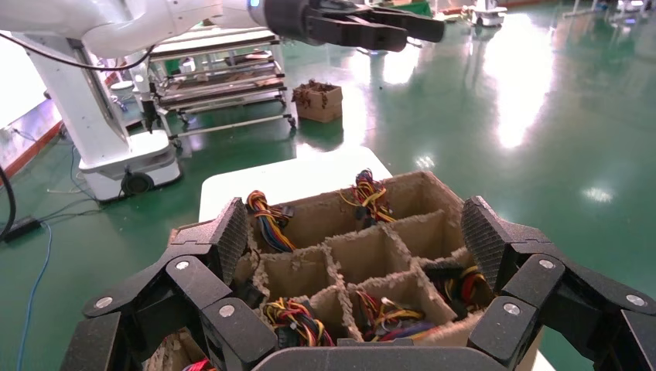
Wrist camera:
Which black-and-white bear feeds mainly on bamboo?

The giant panda

Compare the cardboard crate at (434, 196) with the spot at (472, 260): which one is closer to the camera?

The spot at (472, 260).

distance from the spot at (238, 58) to the cardboard crate at (434, 196)? Roughly is fine. Don't use digits.

Fourteen feet.

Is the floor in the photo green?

Yes, it is green.

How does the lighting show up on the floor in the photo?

Bright light reflects off the shiny floor as glaring white patches.

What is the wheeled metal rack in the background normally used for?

It is normally used for storing things and moving them around.

